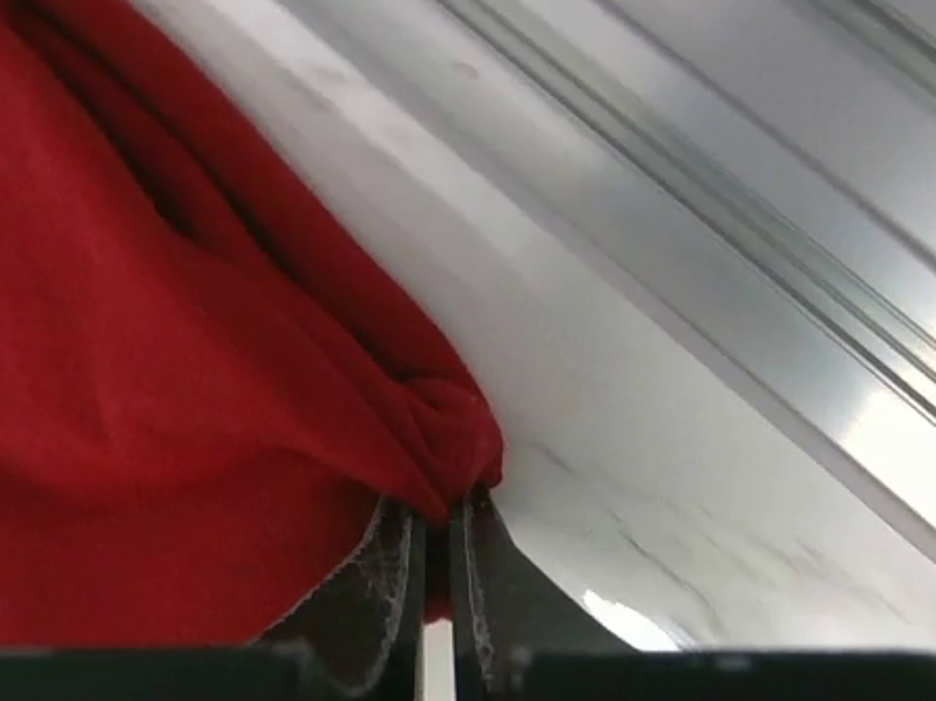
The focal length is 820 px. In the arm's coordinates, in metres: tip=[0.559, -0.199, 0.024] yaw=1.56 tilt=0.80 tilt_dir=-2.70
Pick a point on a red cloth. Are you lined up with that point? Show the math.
Red cloth: at (86, 421)
Going straight down, the gripper lands at: (457, 486)
Error right in the picture ≈ -0.072 m
Error up in the picture ≈ 0.011 m
Picture right, in the arm's axes = (cos(yaw), sin(yaw)) = (cos(1.56), sin(1.56)) = (0.011, 1.000)
Picture up, in the arm's axes = (-sin(yaw), cos(yaw)) = (-1.000, 0.011)
Move = error right × picture right + error up × picture up = -0.072 × (0.011, 1.000) + 0.011 × (-1.000, 0.011) = (-0.012, -0.072) m
Goal = tip + move = (0.559, -0.199) + (-0.012, -0.072) = (0.547, -0.271) m
Length of the move = √((-0.012)² + (-0.072)²) = 0.073 m
Lined up (within 0.02 m)? 0.073 ≥ 0.02, so no
